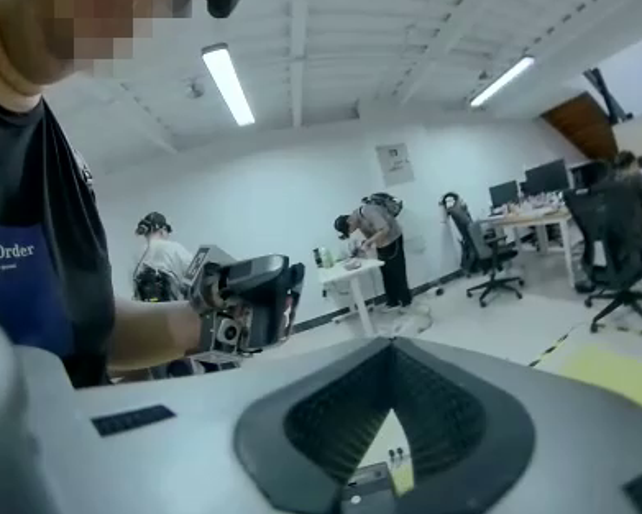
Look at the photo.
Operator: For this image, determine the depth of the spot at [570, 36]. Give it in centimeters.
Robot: 126.8
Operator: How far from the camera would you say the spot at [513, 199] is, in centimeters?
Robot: 288.8
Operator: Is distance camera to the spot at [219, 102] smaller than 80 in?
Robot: Nope.
